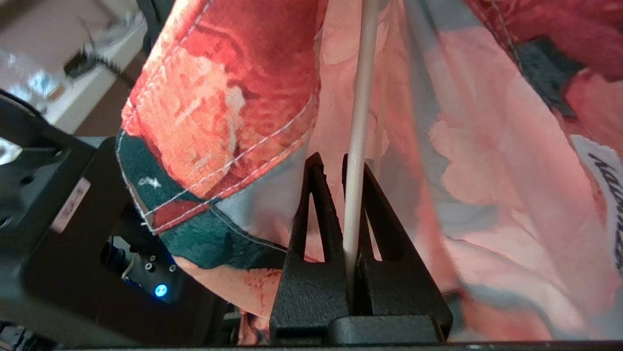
Operator: What depth does the camera see the spot at pixel column 14, row 199 at?
(A) 22 centimeters (B) 11 centimeters (C) 44 centimeters
Robot: (A)
Operator: how far the spot at pixel column 56, row 332 from the spot at pixel column 20, row 252
(A) 50 centimeters (B) 17 centimeters (C) 29 centimeters (D) 10 centimeters
Robot: (D)
Operator: distance from camera to the spot at pixel column 24, row 148?
(A) 49 centimeters (B) 24 centimeters
Robot: (B)
Operator: Hey, which is nearer the camera, the spot at pixel column 56, row 332 or the spot at pixel column 20, row 252?
(A) the spot at pixel column 20, row 252 (B) the spot at pixel column 56, row 332
Robot: (A)
Operator: Guess how far the spot at pixel column 41, row 133 is from the lens.
(A) 40 centimeters (B) 24 centimeters
Robot: (B)
Operator: depth from camera for the spot at pixel column 25, row 141
(A) 45 centimeters (B) 24 centimeters (C) 13 centimeters
Robot: (B)
Operator: Does the spot at pixel column 49, row 231 lie beyond 9 centimeters of the camera?
(A) Yes (B) No
Robot: (A)
Operator: I want to know how far the spot at pixel column 49, row 231 is from the spot at pixel column 25, row 141.
(A) 14 centimeters (B) 26 centimeters (C) 4 centimeters (D) 8 centimeters
Robot: (D)
